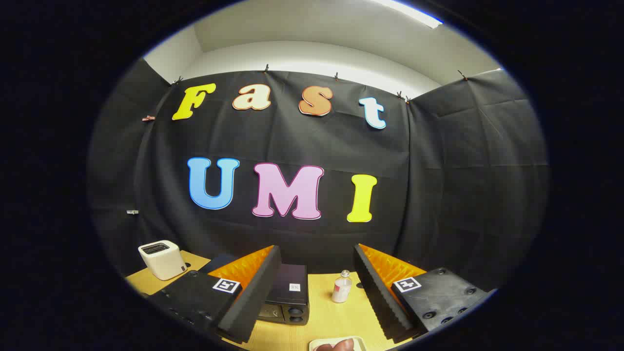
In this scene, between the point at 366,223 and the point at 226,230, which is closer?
the point at 226,230

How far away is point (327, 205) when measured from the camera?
0.80 m

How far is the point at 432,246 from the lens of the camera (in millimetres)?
677

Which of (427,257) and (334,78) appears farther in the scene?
(334,78)

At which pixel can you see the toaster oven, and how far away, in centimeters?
(287, 300), 27.8 centimeters

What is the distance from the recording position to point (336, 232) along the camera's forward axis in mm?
799

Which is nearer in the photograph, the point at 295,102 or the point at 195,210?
the point at 195,210

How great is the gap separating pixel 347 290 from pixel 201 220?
30.52 inches

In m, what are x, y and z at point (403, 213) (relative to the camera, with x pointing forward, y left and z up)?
(0.909, -0.563, -0.236)

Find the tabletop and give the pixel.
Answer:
[324,317]

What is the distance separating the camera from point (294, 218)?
2.489ft

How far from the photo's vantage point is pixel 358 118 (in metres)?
0.87

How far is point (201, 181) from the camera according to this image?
669 millimetres

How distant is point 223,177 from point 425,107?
4.424 ft

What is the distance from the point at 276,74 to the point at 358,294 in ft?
4.62

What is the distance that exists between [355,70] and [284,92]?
2.257ft

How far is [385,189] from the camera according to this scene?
0.88 meters

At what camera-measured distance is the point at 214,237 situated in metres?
0.67

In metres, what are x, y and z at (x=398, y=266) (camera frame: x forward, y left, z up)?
(0.086, -0.058, -0.068)
